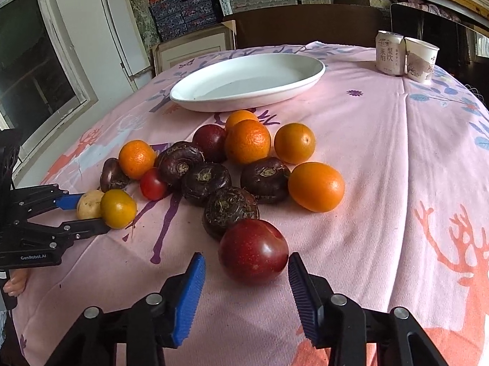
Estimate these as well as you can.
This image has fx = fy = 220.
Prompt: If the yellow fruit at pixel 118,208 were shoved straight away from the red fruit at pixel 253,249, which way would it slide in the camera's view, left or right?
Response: left

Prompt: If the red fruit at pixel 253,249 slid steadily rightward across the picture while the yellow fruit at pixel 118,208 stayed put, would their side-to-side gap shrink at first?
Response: no

